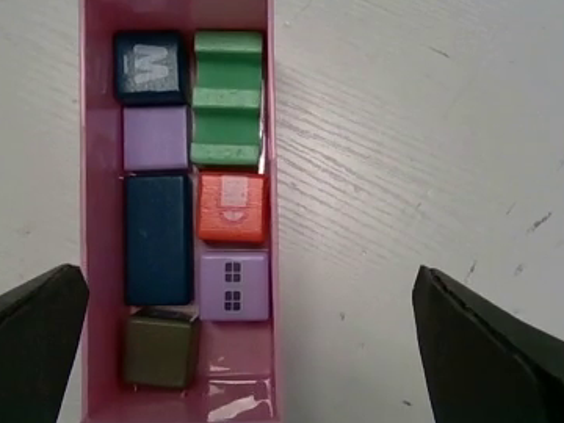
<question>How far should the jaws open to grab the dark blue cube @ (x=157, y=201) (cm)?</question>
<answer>3.0 centimeters</answer>
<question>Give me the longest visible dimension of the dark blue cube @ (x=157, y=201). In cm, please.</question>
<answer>5.8 centimeters</answer>
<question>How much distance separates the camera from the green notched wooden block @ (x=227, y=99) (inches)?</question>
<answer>10.6 inches</answer>
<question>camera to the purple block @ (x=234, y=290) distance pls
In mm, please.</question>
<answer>264 millimeters</answer>
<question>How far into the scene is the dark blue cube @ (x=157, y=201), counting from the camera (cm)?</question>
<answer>28.0 centimeters</answer>
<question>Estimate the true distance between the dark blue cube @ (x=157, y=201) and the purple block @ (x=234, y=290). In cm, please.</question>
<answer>5.5 centimeters</answer>
